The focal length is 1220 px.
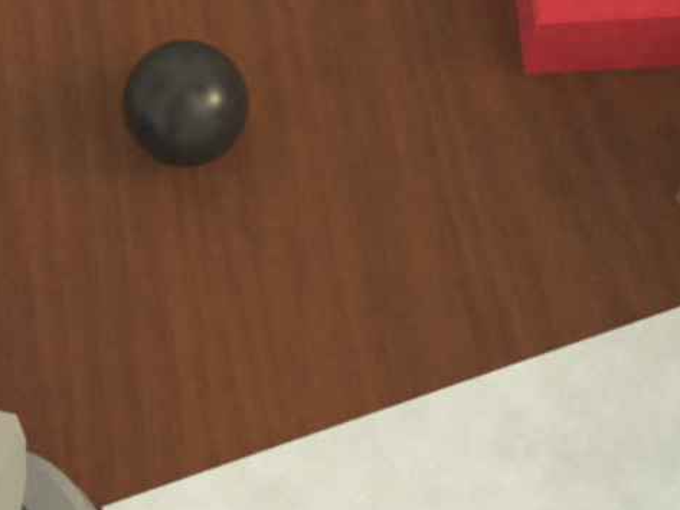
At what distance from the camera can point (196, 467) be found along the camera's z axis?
1.651 ft

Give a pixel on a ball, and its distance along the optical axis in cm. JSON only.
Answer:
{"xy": [185, 103], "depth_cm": 50.9}

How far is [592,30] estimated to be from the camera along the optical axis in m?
0.537

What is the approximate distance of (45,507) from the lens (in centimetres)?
46.3

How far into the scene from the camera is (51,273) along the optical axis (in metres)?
0.538

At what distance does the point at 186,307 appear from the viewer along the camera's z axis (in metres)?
0.530

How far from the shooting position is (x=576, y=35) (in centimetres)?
53.9
